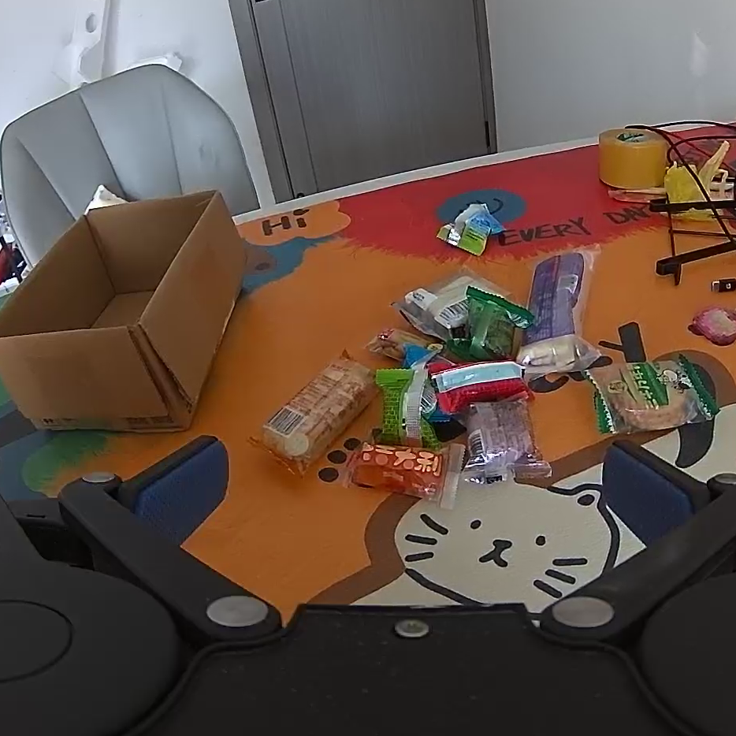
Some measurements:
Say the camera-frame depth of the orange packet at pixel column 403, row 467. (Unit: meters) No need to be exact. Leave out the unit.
0.31
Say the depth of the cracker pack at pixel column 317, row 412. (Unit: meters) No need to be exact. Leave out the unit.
0.35
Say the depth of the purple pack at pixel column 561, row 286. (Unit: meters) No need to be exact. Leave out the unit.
0.41
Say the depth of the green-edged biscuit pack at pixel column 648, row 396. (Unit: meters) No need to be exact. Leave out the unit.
0.33
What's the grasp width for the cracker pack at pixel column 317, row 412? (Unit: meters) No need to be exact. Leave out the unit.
0.04
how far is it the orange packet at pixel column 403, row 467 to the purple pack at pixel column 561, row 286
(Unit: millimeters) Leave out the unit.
179
